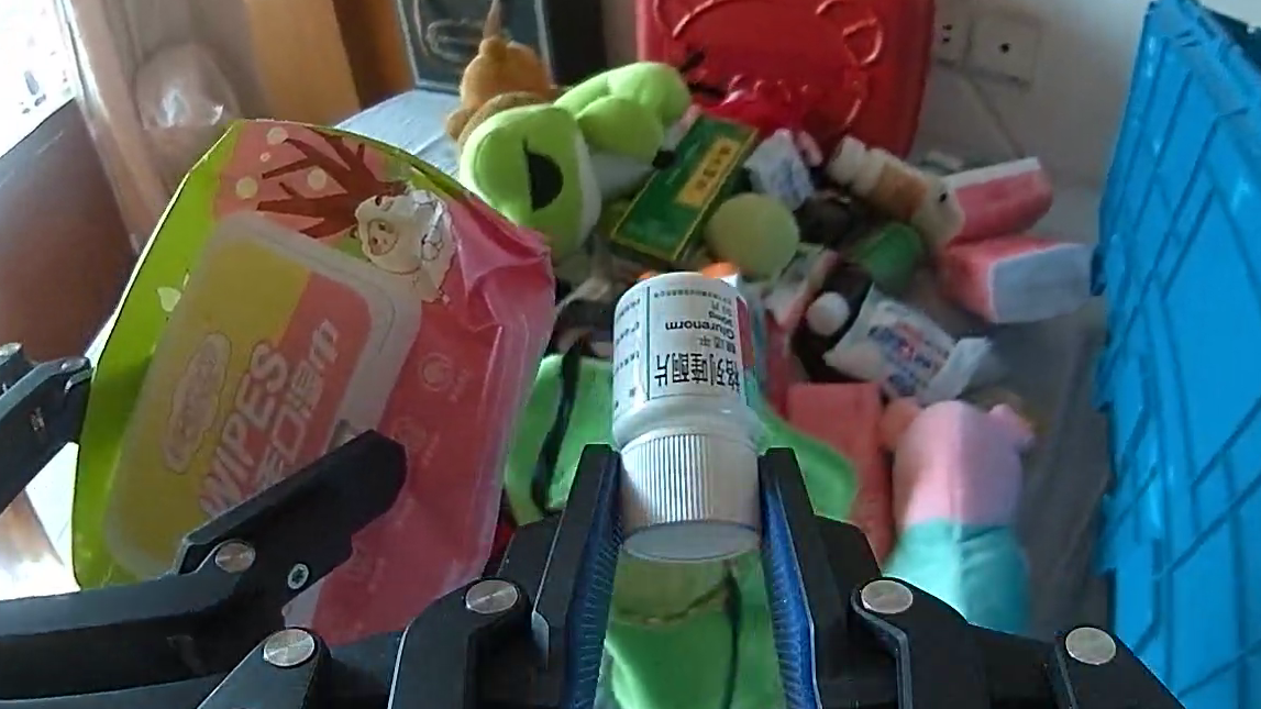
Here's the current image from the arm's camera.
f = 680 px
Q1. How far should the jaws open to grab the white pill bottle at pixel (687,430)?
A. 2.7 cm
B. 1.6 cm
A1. A.

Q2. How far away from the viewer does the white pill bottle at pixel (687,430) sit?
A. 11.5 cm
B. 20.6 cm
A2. A.

